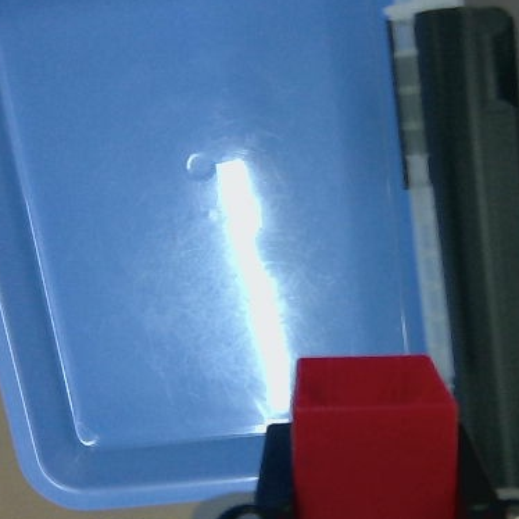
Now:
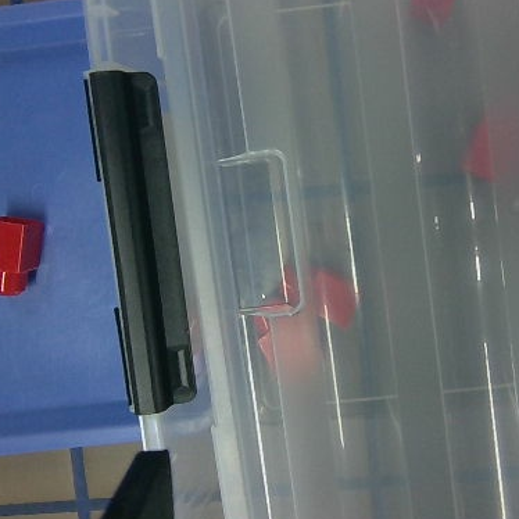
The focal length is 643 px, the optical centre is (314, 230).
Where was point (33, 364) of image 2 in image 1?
[191, 385]
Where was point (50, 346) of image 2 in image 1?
[212, 363]
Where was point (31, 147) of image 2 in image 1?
[183, 104]
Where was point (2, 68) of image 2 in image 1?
out of view
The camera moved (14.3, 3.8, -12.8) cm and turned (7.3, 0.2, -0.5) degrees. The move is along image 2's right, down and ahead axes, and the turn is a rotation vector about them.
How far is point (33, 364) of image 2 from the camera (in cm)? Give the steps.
Same point in image 1: (191, 385)
Lens distortion: small
Corrected for the turn = (191, 385) rotated by (-7.3, -0.2, 0.5) degrees = (182, 474)
Shift in x = 182 - 33 = 149 px
Pixels from centre = 182 - 314 = -132 px
Depth = (focal length * move right - pixels from centre * move ahead) / shift = (643 * 14.3 - (-132) * (-12.8)) / 149 = (9194.9 - 1689.6) / 149 = 7505.3 / 149 = 50.4 cm
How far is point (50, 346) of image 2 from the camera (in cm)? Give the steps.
Same point in image 1: (212, 363)
Lens distortion: small
Corrected for the turn = (212, 363) rotated by (-7.3, -0.2, 0.5) degrees = (204, 450)
Shift in x = 204 - 50 = 154 px
Pixels from centre = 204 - 314 = -110 px
Depth = (focal length * move right - pixels from centre * move ahead) / shift = (643 * 14.3 - (-110) * (-12.8)) / 154 = (9194.9 - 1408) / 154 = 7786.9 / 154 = 50.6 cm
